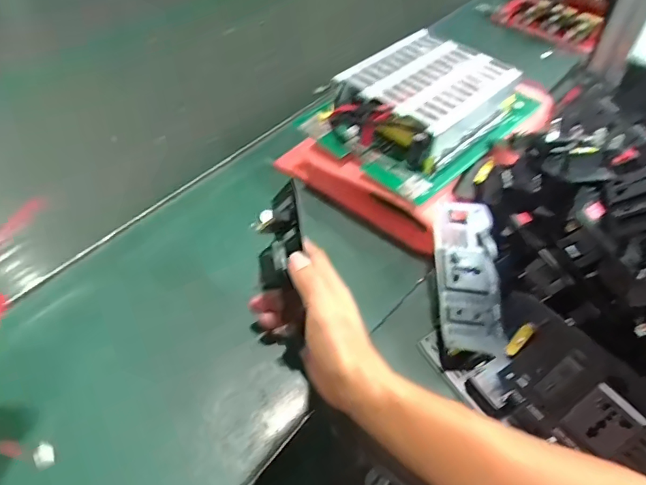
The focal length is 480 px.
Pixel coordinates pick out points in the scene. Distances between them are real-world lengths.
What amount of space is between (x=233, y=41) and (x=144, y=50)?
0.166 m

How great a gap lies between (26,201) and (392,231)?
2.243ft

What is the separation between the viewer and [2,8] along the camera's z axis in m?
0.808

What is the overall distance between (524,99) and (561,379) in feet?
1.165

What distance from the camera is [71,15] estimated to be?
32.41 inches

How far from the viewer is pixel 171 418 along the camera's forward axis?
0.452 metres

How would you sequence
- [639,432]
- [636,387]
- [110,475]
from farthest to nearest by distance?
[110,475] → [636,387] → [639,432]

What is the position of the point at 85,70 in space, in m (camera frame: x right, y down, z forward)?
(-0.411, -0.298, 0.839)

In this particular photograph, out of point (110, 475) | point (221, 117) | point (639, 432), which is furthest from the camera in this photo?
point (221, 117)

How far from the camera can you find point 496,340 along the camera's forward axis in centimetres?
40.4

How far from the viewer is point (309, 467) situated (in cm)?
73.1

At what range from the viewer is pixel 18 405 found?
418mm

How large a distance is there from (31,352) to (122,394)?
8.7 centimetres

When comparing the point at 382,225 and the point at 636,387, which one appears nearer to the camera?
the point at 636,387

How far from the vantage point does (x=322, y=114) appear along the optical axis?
0.567 meters

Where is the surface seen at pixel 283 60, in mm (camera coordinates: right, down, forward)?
(-60, -280, 746)

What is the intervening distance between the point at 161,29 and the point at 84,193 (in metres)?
0.318

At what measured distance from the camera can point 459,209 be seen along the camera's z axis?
17.93 inches

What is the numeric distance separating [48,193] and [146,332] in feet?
1.743

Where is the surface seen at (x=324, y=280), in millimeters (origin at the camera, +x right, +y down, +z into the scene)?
(1, 30, 381)

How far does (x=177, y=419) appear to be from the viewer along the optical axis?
45.3 cm

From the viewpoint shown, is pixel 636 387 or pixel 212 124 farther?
pixel 212 124

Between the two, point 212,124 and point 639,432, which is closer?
point 639,432
